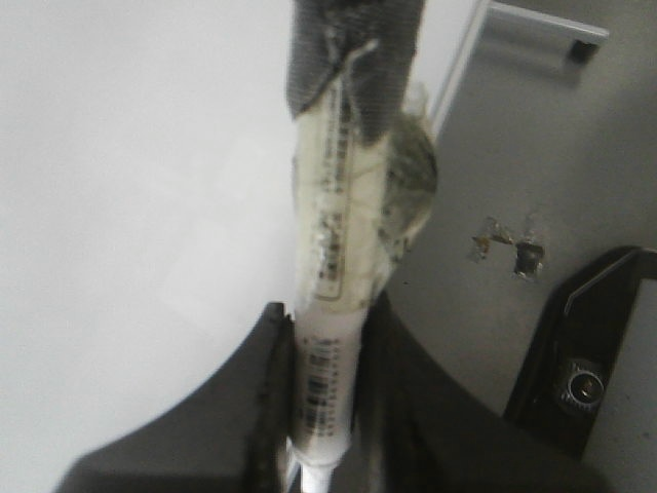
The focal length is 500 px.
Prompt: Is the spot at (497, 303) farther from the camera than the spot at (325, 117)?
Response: yes

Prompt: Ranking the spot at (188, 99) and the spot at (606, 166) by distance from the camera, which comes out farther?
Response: the spot at (606, 166)

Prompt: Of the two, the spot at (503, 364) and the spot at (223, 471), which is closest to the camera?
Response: the spot at (223, 471)

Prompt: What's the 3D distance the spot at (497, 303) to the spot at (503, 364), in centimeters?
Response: 11.5 cm

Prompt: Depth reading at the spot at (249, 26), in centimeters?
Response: 28.2 cm

